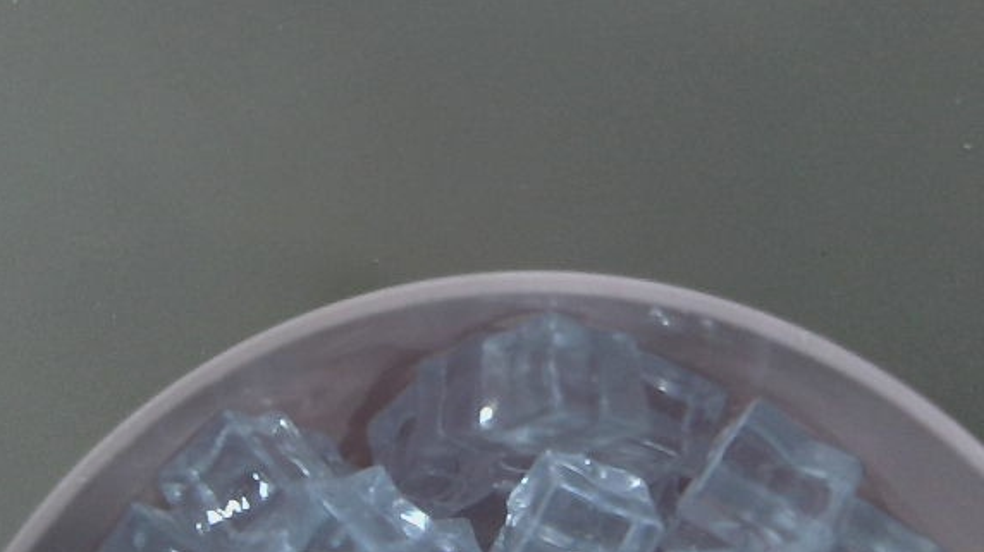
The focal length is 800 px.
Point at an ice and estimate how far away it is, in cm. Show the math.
Position in the image: (771, 492)
Edges: (738, 547), (809, 438)
Apparent size = √((809 − 738)² + (547 − 438)²) = 130 px
Actual size ≈ 2.6 cm
Distance from the camera = focal length × actual size / apparent size = 800 × 2.6 / 130 = 16.0 cm
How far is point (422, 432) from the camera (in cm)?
16.5
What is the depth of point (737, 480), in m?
0.16
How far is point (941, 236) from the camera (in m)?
0.22
